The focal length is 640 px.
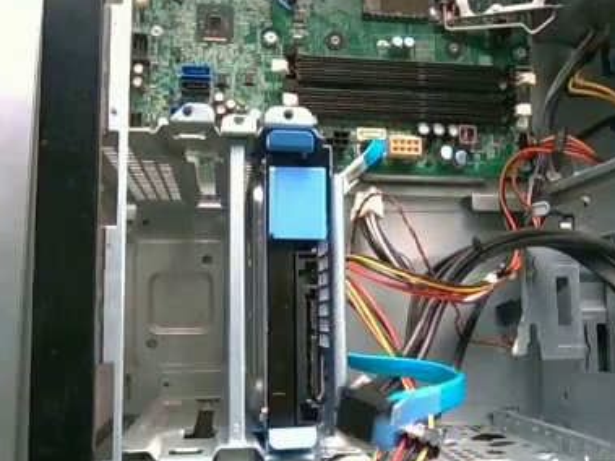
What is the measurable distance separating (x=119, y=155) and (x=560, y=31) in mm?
312

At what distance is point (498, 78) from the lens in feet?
1.307

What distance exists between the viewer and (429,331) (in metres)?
0.334

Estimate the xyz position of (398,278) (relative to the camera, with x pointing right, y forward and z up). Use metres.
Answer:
(0.046, 0.324, -0.024)

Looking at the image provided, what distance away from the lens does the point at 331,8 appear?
0.398m

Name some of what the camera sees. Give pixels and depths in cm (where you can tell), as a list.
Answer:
- disk (296, 205): 23.4 cm
- small drive cage (176, 325): 37.4 cm
- blue data cable (445, 392)

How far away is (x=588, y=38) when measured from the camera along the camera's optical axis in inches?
15.92

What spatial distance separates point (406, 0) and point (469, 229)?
0.487 ft

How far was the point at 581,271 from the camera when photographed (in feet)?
1.316

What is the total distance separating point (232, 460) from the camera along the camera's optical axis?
0.223 meters

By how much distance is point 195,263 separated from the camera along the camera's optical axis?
1.249ft

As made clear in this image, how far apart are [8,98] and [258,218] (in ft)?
0.748

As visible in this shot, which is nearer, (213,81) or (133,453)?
(133,453)

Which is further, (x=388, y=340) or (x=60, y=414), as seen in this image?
(x=388, y=340)

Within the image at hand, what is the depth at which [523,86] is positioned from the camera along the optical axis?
39.5cm

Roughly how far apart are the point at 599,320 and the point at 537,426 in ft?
0.360

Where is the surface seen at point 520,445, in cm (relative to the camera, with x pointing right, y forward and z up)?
(10.7, 31.6, -10.8)

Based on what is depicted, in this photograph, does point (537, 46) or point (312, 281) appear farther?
point (537, 46)
